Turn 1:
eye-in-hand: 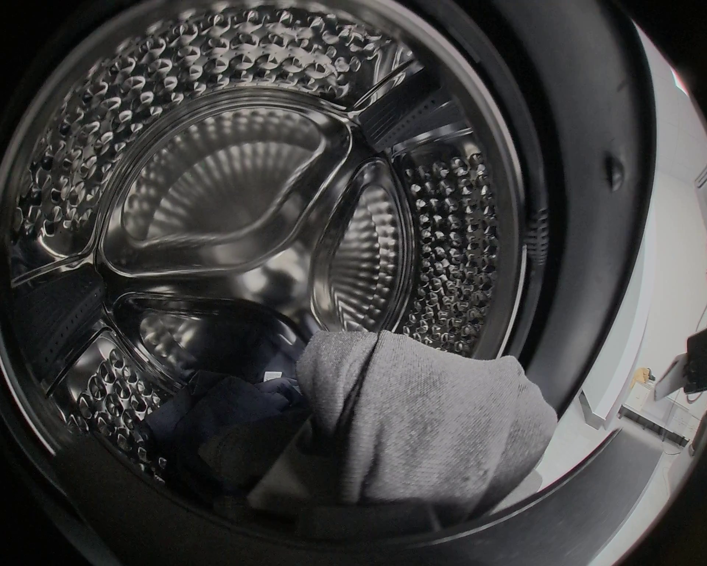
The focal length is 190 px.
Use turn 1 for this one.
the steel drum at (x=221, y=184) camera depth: 19 centimeters
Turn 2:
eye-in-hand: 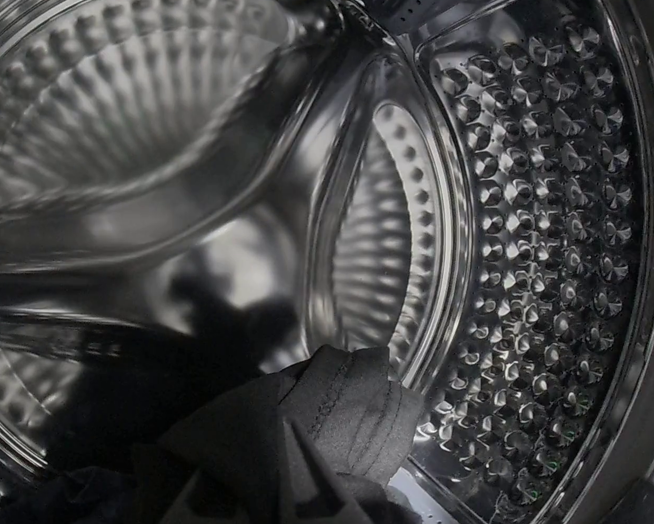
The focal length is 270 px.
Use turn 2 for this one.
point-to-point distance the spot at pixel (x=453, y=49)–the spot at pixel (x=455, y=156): 10 centimeters
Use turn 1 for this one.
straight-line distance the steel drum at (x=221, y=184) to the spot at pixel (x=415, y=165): 28 centimeters
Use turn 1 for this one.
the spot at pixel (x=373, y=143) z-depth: 24 centimeters
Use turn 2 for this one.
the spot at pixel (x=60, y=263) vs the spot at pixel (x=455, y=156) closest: the spot at pixel (x=60, y=263)
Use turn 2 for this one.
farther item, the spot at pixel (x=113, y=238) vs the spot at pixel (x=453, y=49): the spot at pixel (x=453, y=49)
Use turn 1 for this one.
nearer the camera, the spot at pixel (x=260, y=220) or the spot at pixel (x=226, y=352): the spot at pixel (x=260, y=220)
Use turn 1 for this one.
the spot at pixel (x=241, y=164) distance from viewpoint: 20 centimeters
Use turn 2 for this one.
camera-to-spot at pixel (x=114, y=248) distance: 12 centimeters
